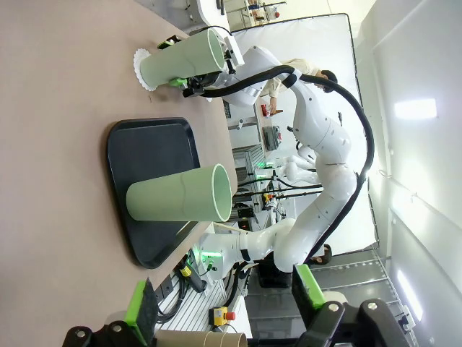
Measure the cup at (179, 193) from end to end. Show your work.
Actual span ≈ 16.8 cm
Endpoints: (127, 193), (231, 193)
Span in pixels = 231 − 127 = 104 px
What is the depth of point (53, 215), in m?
0.261
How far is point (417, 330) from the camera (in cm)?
248.7
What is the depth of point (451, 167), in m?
2.100
